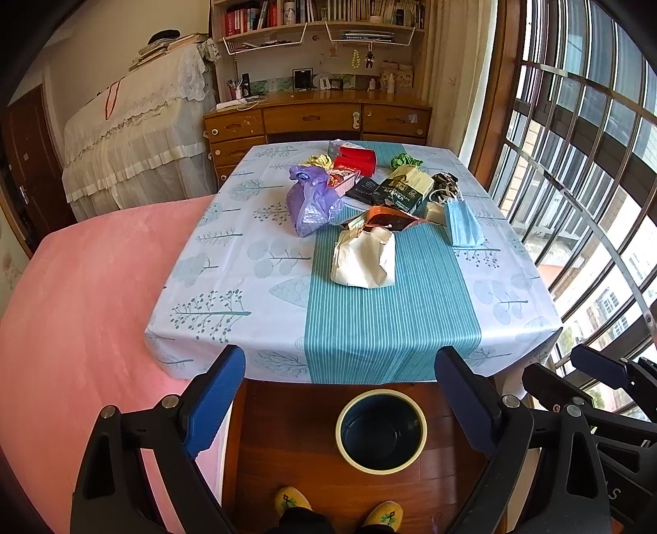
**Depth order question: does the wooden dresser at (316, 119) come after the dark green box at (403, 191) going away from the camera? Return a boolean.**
True

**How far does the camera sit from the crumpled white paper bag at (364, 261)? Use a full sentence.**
The range from the camera to the crumpled white paper bag at (364, 261) is 314 mm.

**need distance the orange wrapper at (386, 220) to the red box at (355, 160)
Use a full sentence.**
A string stretched from the orange wrapper at (386, 220) to the red box at (355, 160) would measure 254 mm.

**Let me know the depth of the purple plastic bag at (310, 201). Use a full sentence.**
The picture puts the purple plastic bag at (310, 201) at a depth of 358 mm.

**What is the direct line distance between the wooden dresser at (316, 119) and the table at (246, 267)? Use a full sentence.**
A string stretched from the wooden dresser at (316, 119) to the table at (246, 267) would measure 1046 mm.

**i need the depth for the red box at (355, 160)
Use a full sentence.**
Seen from the camera, the red box at (355, 160) lies at a depth of 509 mm.

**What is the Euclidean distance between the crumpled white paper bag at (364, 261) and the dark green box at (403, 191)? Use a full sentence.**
In the real scene, the crumpled white paper bag at (364, 261) and the dark green box at (403, 191) are separated by 188 mm, point to point.

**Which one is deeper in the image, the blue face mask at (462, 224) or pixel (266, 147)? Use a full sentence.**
Of pixel (266, 147) and the blue face mask at (462, 224), the camera is farther from pixel (266, 147).

